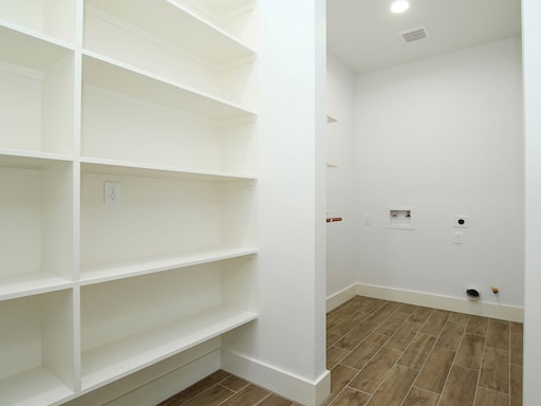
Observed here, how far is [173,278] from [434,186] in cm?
270

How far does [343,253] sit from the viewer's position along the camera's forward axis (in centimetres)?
331

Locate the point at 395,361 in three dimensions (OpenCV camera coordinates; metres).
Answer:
(0.88, 1.11, 2.03)

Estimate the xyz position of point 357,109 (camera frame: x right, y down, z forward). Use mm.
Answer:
(1070, -1140, 3557)

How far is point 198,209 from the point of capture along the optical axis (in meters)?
1.91

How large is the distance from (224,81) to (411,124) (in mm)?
2200

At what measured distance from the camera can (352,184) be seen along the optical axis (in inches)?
138

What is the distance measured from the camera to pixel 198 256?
5.28 ft

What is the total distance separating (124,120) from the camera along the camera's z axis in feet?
5.13

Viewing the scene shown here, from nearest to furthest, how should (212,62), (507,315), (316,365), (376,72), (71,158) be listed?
1. (71,158)
2. (316,365)
3. (212,62)
4. (507,315)
5. (376,72)

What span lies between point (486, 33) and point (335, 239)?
7.90 ft

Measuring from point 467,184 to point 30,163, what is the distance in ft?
11.0

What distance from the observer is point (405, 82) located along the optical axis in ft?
10.6

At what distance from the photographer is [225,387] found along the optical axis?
1788 millimetres

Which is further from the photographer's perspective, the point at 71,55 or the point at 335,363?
the point at 335,363

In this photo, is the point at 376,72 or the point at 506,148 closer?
the point at 506,148

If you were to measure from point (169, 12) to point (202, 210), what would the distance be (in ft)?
3.53

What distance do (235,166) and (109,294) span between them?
0.99m

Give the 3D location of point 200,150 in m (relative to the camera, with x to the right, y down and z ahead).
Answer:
(-0.44, -0.33, 1.92)

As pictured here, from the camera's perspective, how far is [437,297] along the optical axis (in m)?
3.01

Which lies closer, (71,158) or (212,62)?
(71,158)

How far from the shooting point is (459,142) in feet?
9.58

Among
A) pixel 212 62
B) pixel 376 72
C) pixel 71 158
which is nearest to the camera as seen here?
pixel 71 158
